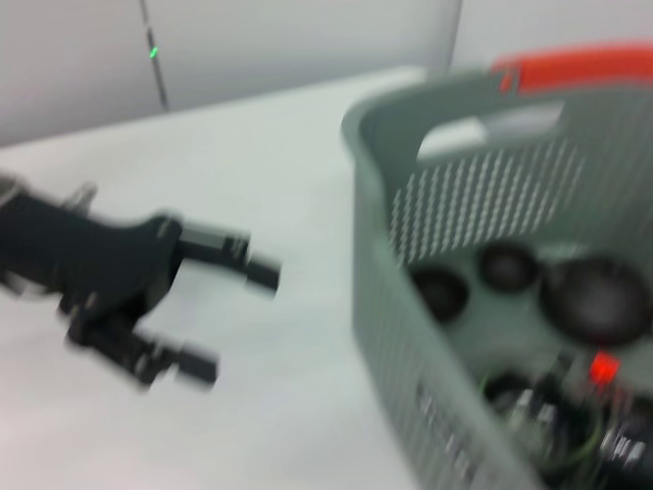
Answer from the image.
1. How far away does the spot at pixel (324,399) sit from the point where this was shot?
0.446 metres
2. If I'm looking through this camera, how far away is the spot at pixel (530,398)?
0.436 metres
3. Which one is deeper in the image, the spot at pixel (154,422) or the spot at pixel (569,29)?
the spot at pixel (569,29)
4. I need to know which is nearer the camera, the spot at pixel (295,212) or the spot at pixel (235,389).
the spot at pixel (235,389)
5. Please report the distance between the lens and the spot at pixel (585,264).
0.469 metres
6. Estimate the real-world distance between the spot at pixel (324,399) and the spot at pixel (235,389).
0.066 metres
